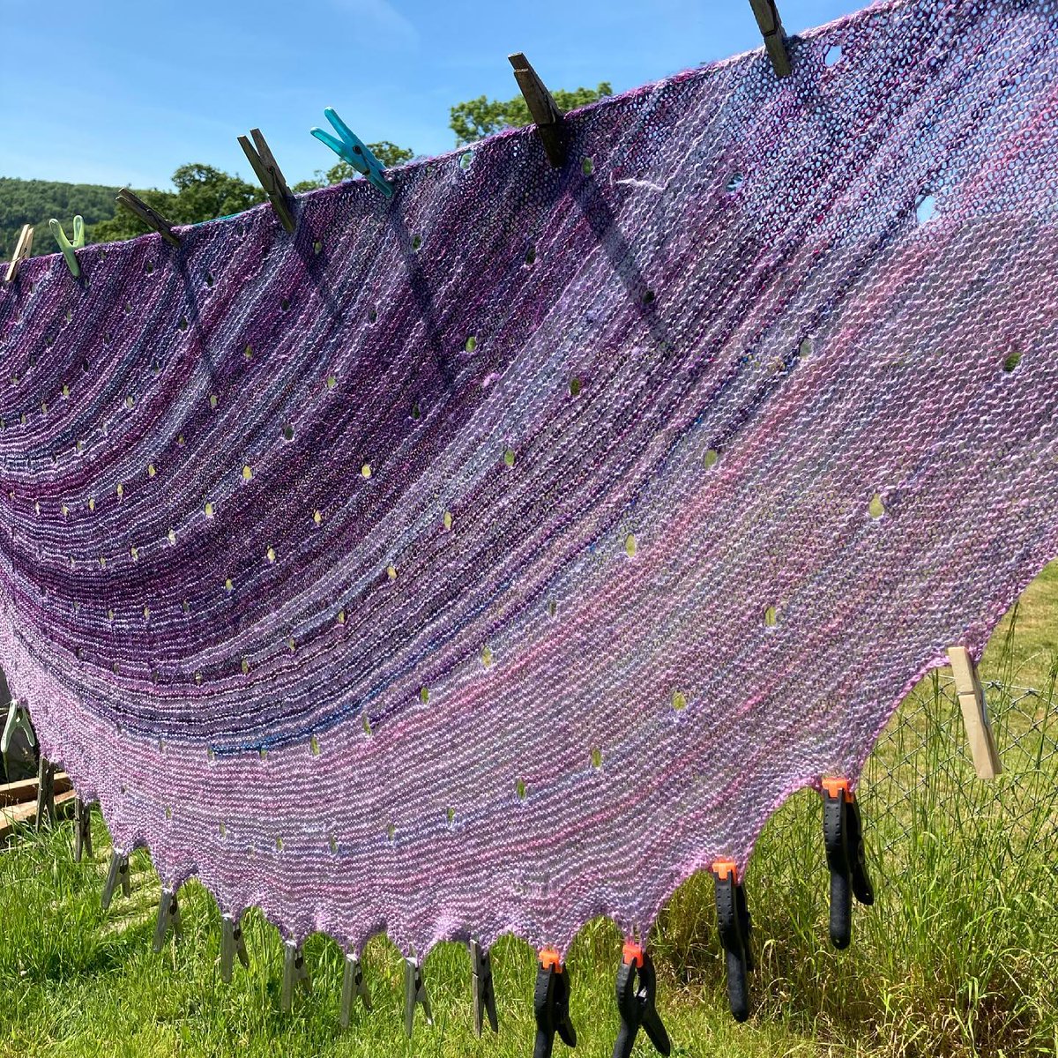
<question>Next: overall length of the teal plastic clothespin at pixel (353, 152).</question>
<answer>7.2 centimetres</answer>
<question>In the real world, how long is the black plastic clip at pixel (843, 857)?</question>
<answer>9.7 centimetres</answer>
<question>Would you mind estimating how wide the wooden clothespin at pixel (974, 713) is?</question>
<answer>1.4 centimetres</answer>
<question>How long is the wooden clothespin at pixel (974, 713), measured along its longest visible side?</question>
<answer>7.4 centimetres</answer>
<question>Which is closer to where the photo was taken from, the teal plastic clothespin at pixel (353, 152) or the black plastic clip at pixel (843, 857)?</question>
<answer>The black plastic clip</answer>
